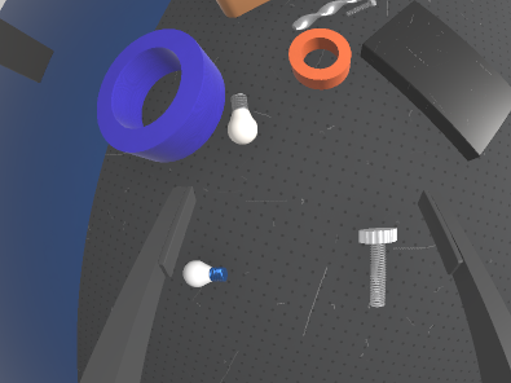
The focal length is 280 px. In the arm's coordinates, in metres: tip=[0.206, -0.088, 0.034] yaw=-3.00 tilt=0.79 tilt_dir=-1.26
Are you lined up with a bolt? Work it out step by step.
Bolt: at (378, 259)
Where the gripper would land if lowered vertically: (320, 203)
Gap right in the image ≈ 0.044 m
Gap up in the image ≈ -0.041 m
Image right, in the arm's axes = (cos(yaw), sin(yaw)) = (cos(-3.00), sin(-3.00)) = (-0.990, -0.141)
Image up, in the arm's axes = (-sin(yaw), cos(yaw)) = (0.141, -0.990)
Move = gap right × image right + gap up × image up = 0.044 × (-0.990, -0.141) + (-0.041) × (0.141, -0.990) = (-0.049, 0.034) m
New position = tip + move = (0.206, -0.088) + (-0.049, 0.034) = (0.157, -0.054) m
Length of the move = √((-0.049)² + 0.034²) = 0.060 m
Lined up (within 0.02 m)? 0.060 ≥ 0.02, so no
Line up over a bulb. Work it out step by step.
Bulb: at (241, 120)
Where the gripper would land if lowered vertically: (320, 203)
Gap right in the image ≈ -0.061 m
Gap up in the image ≈ 0.062 m
Image right, in the arm's axes = (cos(yaw), sin(yaw)) = (cos(-3.00), sin(-3.00)) = (-0.990, -0.141)
Image up, in the arm's axes = (-sin(yaw), cos(yaw)) = (0.141, -0.990)
Move = gap right × image right + gap up × image up = -0.061 × (-0.990, -0.141) + 0.062 × (0.141, -0.990) = (0.069, -0.053) m
New position = tip + move = (0.206, -0.088) + (0.069, -0.053) = (0.275, -0.141) m
Length of the move = √(0.069² + (-0.053)²) = 0.087 m
Lined up before the move (within 0.02 m)? 0.087 ≥ 0.02, so no
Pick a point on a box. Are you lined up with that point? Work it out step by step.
Box: at (441, 78)
Where the gripper would land if lowered vertically: (320, 203)
Gap right in the image ≈ 0.102 m
Gap up in the image ≈ 0.100 m
Image right, in the arm's axes = (cos(yaw), sin(yaw)) = (cos(-3.00), sin(-3.00)) = (-0.990, -0.141)
Image up, in the arm's axes = (-sin(yaw), cos(yaw)) = (0.141, -0.990)
Move = gap right × image right + gap up × image up = 0.102 × (-0.990, -0.141) + 0.100 × (0.141, -0.990) = (-0.087, -0.113) m
New position = tip + move = (0.206, -0.088) + (-0.087, -0.113) = (0.119, -0.201) m
Length of the move = √((-0.087)² + (-0.113)²) = 0.143 m
Lined up (within 0.02 m)? 0.143 ≥ 0.02, so no
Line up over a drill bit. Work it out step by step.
Drill bit: at (348, 0)
Where the gripper would land if lowered vertically: (320, 203)
Gap right in the image ≈ 0.031 m
Gap up in the image ≈ 0.191 m
Image right, in the arm's axes = (cos(yaw), sin(yaw)) = (cos(-3.00), sin(-3.00)) = (-0.990, -0.141)
Image up, in the arm's axes = (-sin(yaw), cos(yaw)) = (0.141, -0.990)
Move = gap right × image right + gap up × image up = 0.031 × (-0.990, -0.141) + 0.191 × (0.141, -0.990) = (-0.004, -0.193) m
New position = tip + move = (0.206, -0.088) + (-0.004, -0.193) = (0.202, -0.281) m
Length of the move = √((-0.004)² + (-0.193)²) = 0.193 m
Lined up before the move (within 0.02 m)? 0.193 ≥ 0.02, so no
